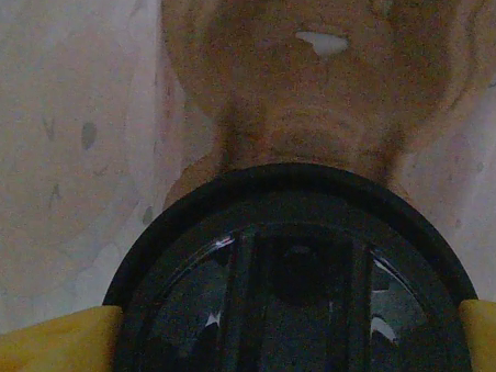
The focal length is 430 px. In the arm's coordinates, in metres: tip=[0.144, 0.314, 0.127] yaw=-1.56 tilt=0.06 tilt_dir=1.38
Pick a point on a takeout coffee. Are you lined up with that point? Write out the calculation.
Takeout coffee: at (291, 337)
Where the gripper would land: (291, 324)
Gap right in the image ~ 0.001 m
Gap up in the image ~ 0.002 m
Image right, in the arm's axes = (cos(yaw), sin(yaw)) = (cos(-1.56), sin(-1.56)) = (0.011, -1.000)
Image up, in the arm's axes = (-sin(yaw), cos(yaw)) = (1.000, 0.011)
Move = gap right * image right + gap up * image up = 0.001 * (0.011, -1.000) + 0.002 * (1.000, 0.011) = (0.002, -0.001) m
Goal = tip + move = (0.144, 0.314) + (0.002, -0.001) = (0.146, 0.313) m
Distance to move = sqrt(0.002**2 + (-0.001)**2) = 0.002 m
Lined up (within 0.02 m)? 0.002 < 0.02, so yes
